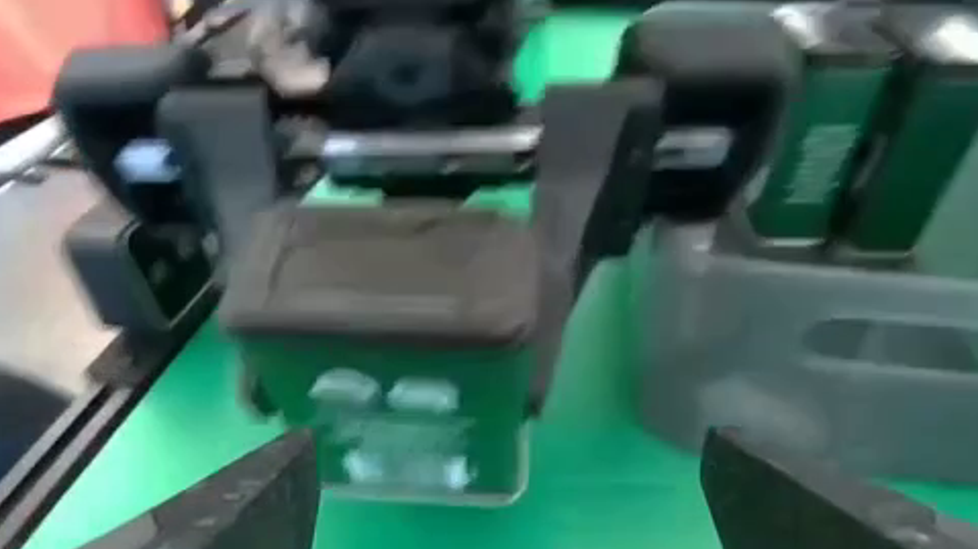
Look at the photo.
Move the end effector until it points at the tin located at (386, 392) — how far in each direction, sideways and vertical in cm? Answer: 2.1 to the left and 0.5 up
Moving forward 4 centimetres along where it's aimed, does the hand stay short of the tin located at (386, 392)? Answer: nope
